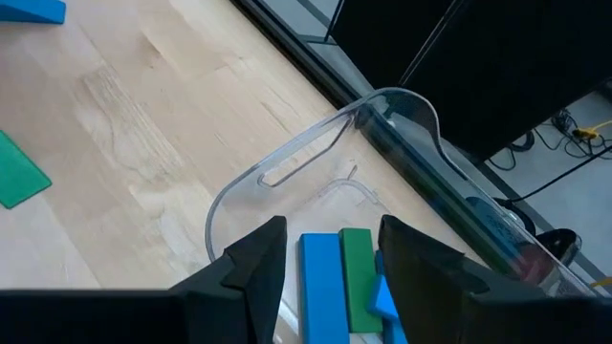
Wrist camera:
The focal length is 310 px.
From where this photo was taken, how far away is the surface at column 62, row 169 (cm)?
23.0
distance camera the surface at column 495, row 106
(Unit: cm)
122.8
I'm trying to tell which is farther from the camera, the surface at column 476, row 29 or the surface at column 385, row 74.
surface at column 385, row 74
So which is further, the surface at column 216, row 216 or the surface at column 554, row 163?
surface at column 554, row 163
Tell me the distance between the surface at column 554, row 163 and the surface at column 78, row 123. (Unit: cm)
204.2
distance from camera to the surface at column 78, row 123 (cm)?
25.0
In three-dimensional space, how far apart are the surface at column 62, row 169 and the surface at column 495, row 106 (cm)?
139.0
